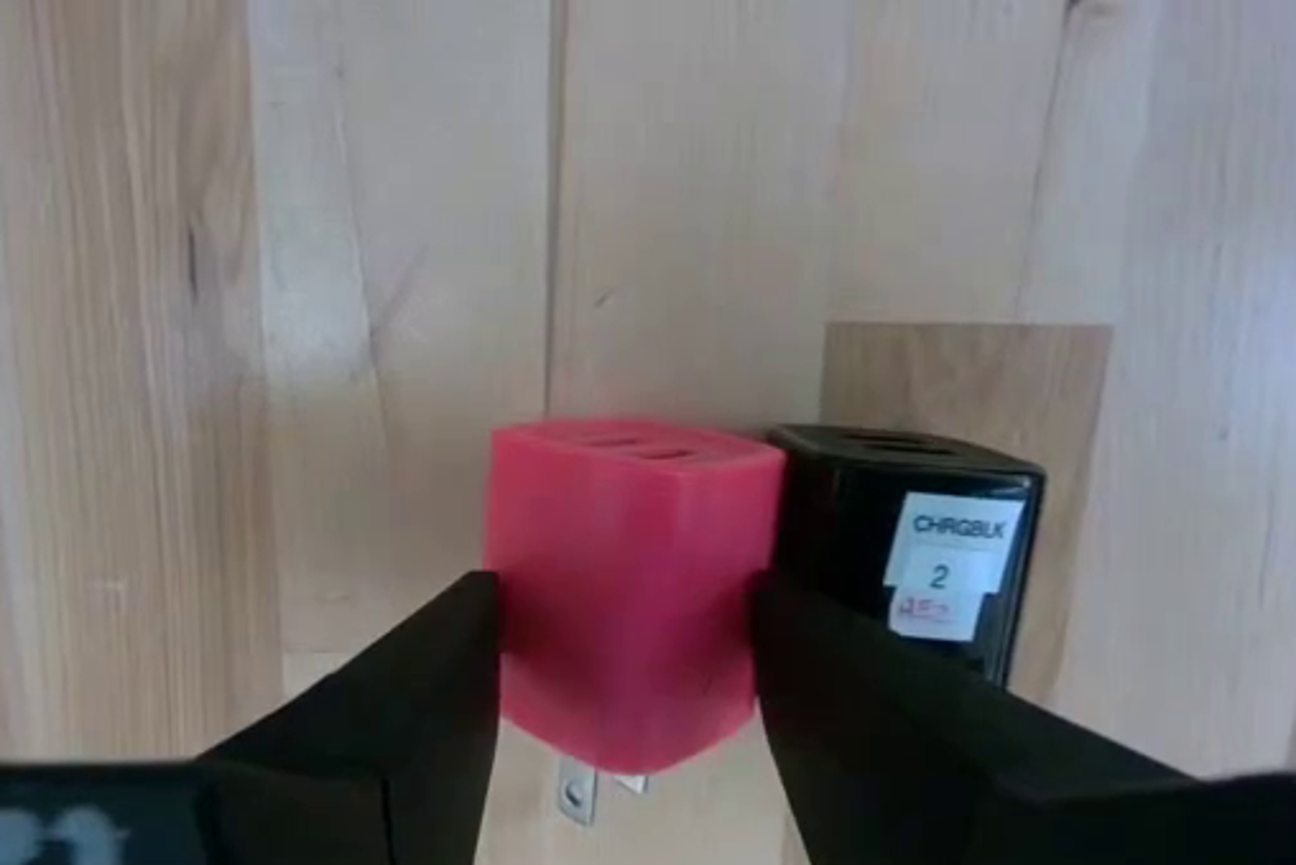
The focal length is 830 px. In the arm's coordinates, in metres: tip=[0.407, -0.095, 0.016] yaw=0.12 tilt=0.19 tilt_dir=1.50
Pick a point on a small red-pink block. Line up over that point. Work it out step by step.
Small red-pink block: at (628, 588)
Going straight down, the gripper lands at: (635, 611)
Error right in the picture ≈ -0.002 m
Error up in the picture ≈ 0.007 m
Picture right, in the arm's axes = (cos(yaw), sin(yaw)) = (cos(0.12), sin(0.12)) = (0.993, 0.120)
Picture up, in the arm's axes = (-sin(yaw), cos(yaw)) = (-0.120, 0.993)
Move = error right × picture right + error up × picture up = -0.002 × (0.993, 0.120) + 0.007 × (-0.120, 0.993) = (-0.003, 0.007) m
New position = tip + move = (0.407, -0.095) + (-0.003, 0.007) = (0.404, -0.088) m
Distance to move = √((-0.003)² + 0.007²) = 0.008 m
Lined up before moving (within 0.02 m)? 0.008 < 0.02, so yes
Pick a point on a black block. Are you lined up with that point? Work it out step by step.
Black block: at (937, 552)
Going straight down, the gripper lands at: (635, 611)
Error right in the picture ≈ 0.033 m
Error up in the picture ≈ 0.011 m
Picture right, in the arm's axes = (cos(yaw), sin(yaw)) = (cos(0.12), sin(0.12)) = (0.993, 0.120)
Picture up, in the arm's axes = (-sin(yaw), cos(yaw)) = (-0.120, 0.993)
Move = error right × picture right + error up × picture up = 0.033 × (0.993, 0.120) + 0.011 × (-0.120, 0.993) = (0.031, 0.015) m
New position = tip + move = (0.407, -0.095) + (0.031, 0.015) = (0.438, -0.080) m
Distance to move = √(0.031² + 0.015²) = 0.034 m
Lined up (within 0.02 m)? 0.034 ≥ 0.02, so no
